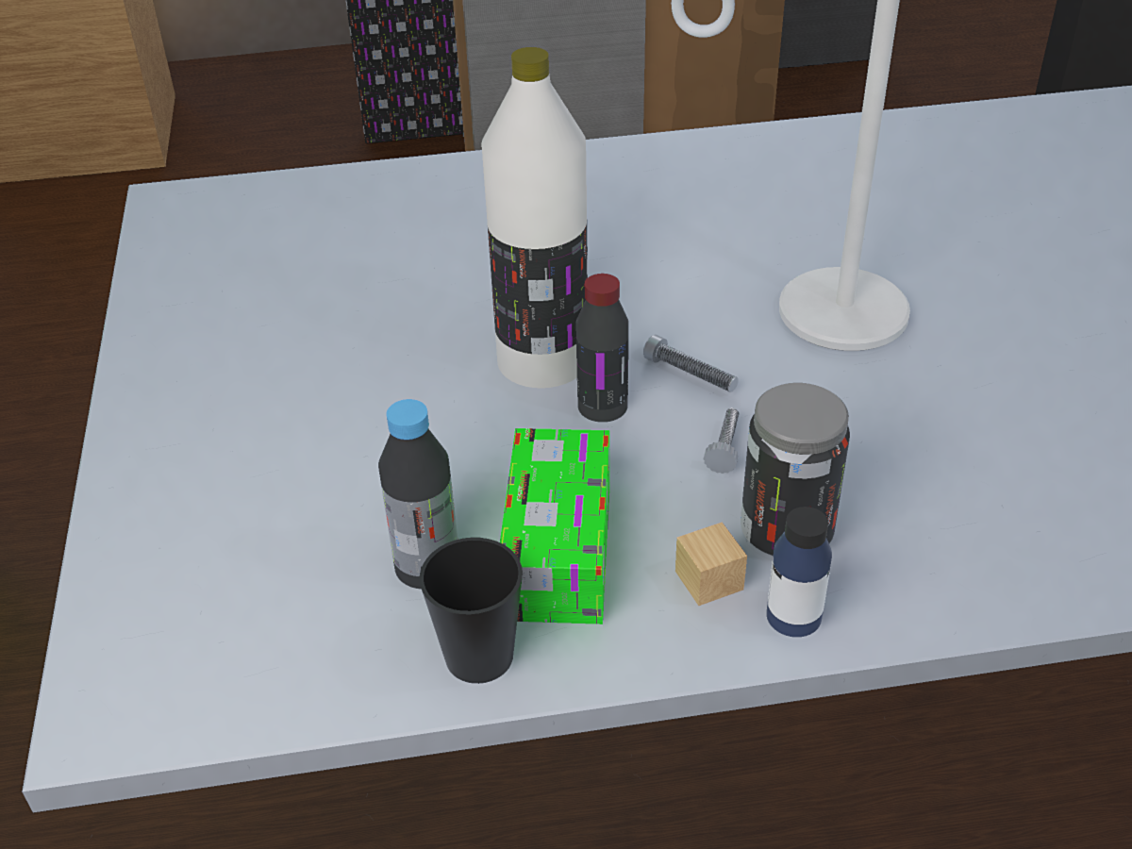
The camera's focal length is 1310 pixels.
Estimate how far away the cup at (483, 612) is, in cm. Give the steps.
Physical size ≈ 10.4 cm
Edge pixels: (459, 540), (503, 673)
Size in pixels = √((503 - 459)² + (673 - 540)²) = 140 px
Distance = focal length × physical size / size in pixels = 1310 × 10.4 / 140 = 97.3 cm
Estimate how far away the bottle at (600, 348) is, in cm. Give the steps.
Physical size ≈ 4.4 cm
Edge pixels: (576, 348), (627, 348)
Size in pixels = 627 - 576 = 51 px
Distance = focal length × physical size / size in pixels = 1310 × 4.4 / 51 = 113.0 cm
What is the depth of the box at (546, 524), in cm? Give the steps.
Physical size ≈ 8.0 cm
Edge pixels: (502, 522), (606, 528)
Size in pixels = √((606 - 502)² + (528 - 522)²) = 104 px
Distance = focal length × physical size / size in pixels = 1310 × 8.0 / 104 = 100.8 cm
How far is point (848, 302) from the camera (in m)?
1.284
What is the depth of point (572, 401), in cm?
121.1
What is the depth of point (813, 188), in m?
1.481
